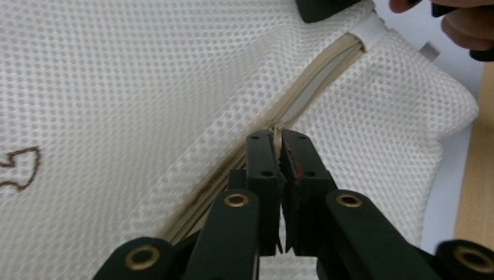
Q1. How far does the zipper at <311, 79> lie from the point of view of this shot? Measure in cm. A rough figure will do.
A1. 15

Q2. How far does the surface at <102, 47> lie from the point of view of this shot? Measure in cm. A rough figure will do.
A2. 16

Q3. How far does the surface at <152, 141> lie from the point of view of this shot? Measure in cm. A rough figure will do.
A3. 14

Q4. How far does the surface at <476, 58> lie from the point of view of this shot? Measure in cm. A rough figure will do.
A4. 19

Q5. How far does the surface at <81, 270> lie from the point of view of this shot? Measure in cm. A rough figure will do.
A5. 10

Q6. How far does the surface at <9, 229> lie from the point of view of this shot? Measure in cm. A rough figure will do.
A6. 10

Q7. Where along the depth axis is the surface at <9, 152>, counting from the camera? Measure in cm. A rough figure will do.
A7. 13

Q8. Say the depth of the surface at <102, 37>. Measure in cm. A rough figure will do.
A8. 16

